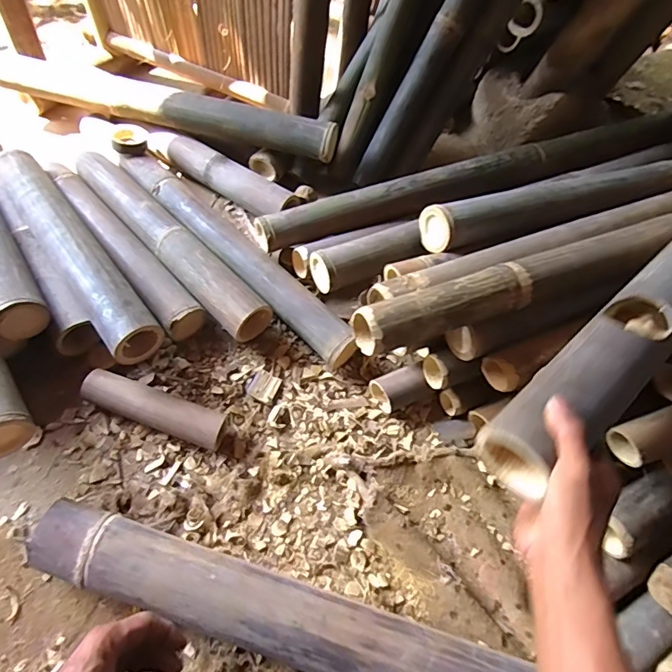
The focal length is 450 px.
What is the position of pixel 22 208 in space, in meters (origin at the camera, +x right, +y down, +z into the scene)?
(-0.542, -0.221, 0.714)

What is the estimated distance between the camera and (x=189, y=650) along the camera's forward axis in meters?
0.540

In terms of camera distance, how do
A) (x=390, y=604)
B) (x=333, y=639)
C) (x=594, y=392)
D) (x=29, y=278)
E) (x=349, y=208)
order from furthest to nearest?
(x=349, y=208), (x=29, y=278), (x=390, y=604), (x=333, y=639), (x=594, y=392)

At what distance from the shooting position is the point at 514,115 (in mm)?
1055

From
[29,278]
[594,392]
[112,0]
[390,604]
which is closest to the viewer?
[594,392]

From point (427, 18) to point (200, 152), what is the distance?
0.504m

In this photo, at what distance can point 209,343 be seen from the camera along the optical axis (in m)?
0.751

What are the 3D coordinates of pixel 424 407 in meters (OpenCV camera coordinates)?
(0.137, 0.111, 0.747)

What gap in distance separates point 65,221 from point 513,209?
0.721 metres

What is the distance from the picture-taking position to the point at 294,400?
721 millimetres

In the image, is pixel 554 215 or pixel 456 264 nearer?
pixel 456 264

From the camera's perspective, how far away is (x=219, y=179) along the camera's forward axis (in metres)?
0.891

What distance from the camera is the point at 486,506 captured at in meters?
0.663

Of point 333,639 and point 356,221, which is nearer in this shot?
point 333,639

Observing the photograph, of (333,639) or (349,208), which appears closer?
(333,639)

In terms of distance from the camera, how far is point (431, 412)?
744 mm

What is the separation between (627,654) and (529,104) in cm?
100.2

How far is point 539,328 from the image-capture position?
66.5 cm

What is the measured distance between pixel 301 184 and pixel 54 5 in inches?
64.77

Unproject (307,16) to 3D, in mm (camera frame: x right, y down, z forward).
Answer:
(-54, -591, 795)

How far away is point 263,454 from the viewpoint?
26.29 inches

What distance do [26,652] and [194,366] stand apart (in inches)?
15.79

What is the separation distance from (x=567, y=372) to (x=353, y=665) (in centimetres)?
37.6
